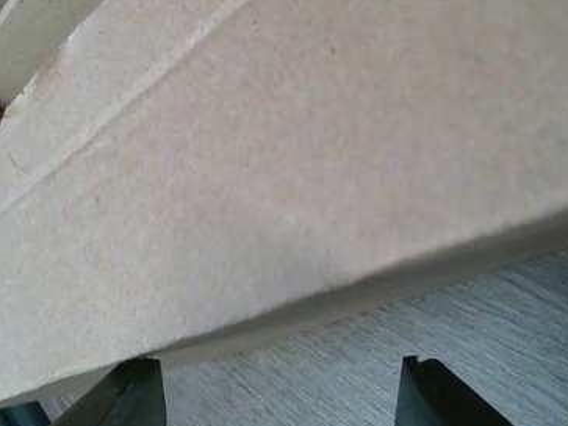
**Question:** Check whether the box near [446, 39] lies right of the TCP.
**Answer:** Yes

